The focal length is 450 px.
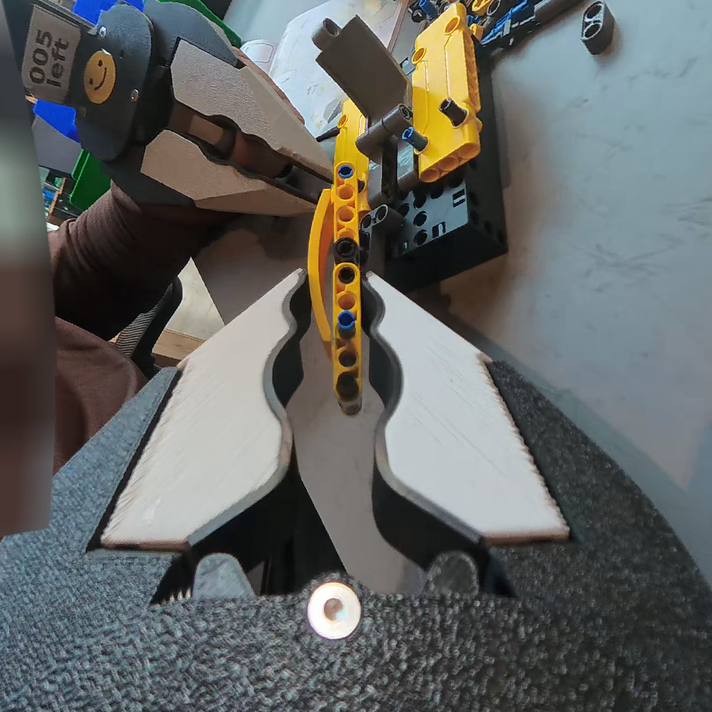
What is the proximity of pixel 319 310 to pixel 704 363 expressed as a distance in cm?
9.7

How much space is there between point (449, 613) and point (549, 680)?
0.036 feet

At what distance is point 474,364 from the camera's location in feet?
0.321

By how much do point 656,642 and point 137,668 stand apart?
0.192 feet

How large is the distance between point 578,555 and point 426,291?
13.1 cm

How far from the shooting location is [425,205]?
16.1 centimetres

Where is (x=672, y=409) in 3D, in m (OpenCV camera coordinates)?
(0.076, 0.012, 0.113)

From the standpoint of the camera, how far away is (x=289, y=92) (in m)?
0.334

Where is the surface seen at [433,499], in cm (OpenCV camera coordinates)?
(1.2, 2.1, 7.1)

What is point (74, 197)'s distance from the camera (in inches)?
19.62

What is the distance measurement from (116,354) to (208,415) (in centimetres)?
38.5

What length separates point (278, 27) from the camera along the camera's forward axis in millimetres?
428

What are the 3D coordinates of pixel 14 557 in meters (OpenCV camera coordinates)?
(-0.046, 0.027, 0.061)

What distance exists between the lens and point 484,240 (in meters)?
0.153

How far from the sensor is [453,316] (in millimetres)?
170

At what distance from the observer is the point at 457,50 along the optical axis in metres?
0.157

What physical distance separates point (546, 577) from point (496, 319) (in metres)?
0.105

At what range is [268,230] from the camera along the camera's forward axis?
1.025ft
